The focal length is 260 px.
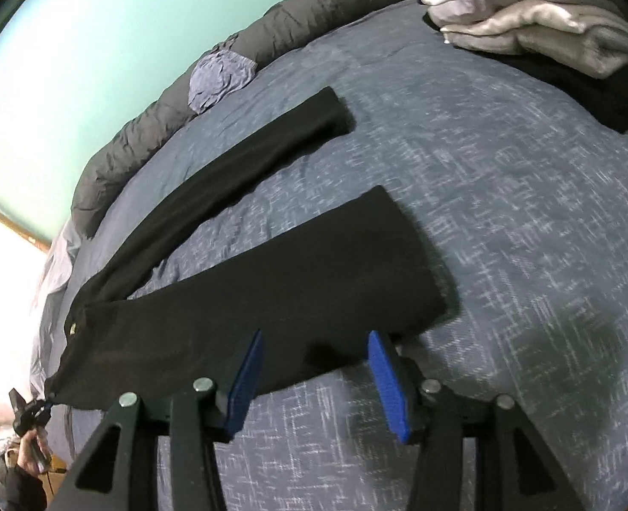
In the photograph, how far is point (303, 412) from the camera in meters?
0.146

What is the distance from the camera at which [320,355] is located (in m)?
0.155

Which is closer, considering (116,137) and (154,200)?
(154,200)

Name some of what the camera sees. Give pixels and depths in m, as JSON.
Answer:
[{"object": "speckled blue bedspread", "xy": [488, 214], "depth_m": 0.145}]

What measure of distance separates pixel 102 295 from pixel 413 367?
0.593m

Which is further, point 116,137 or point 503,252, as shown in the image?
point 116,137

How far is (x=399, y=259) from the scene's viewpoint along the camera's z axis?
0.161 meters

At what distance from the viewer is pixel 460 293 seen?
13.5 centimetres

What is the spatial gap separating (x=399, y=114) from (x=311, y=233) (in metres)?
0.175

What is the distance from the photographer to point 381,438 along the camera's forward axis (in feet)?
0.371

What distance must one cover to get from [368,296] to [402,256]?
0.113 feet

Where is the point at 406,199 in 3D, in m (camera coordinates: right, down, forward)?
(0.072, -0.045, 0.194)

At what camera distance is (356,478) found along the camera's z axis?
0.104 meters

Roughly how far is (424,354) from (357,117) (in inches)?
11.06

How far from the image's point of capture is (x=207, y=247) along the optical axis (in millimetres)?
324

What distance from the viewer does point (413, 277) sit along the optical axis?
0.149m

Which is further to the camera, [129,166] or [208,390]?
[129,166]

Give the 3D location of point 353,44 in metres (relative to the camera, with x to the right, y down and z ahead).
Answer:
(0.092, -0.509, 0.474)
